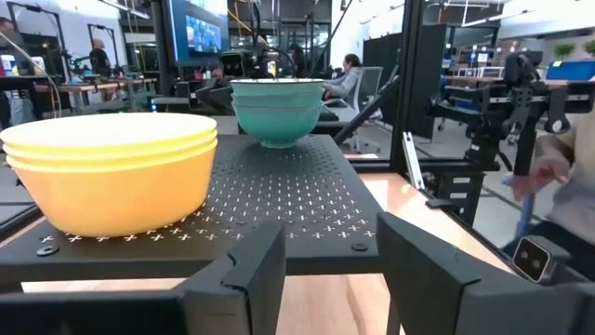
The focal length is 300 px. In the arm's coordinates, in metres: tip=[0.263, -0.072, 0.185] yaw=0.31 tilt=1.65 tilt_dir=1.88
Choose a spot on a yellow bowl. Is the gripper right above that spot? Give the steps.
Yellow bowl: at (99, 203)
Spot straight below the gripper: (321, 324)
Offset right in the picture: about -0.120 m
Offset up in the picture: about 0.053 m
Picture right, in the arm's axes = (cos(yaw), sin(yaw)) = (cos(0.31), sin(0.31)) = (0.952, 0.305)
Picture up, in the arm's axes = (-sin(yaw), cos(yaw)) = (-0.305, 0.952)
Move = offset right * picture right + offset up * picture up = -0.120 * (0.952, 0.305) + 0.053 * (-0.305, 0.952) = (-0.130, 0.014) m
New position = tip + move = (0.263, -0.072) + (-0.130, 0.014) = (0.133, -0.058) m
Length of the move = sqrt((-0.130)^2 + 0.014^2) = 0.131 m
Lined up (within 0.02 m)? 0.131 >= 0.02, so no
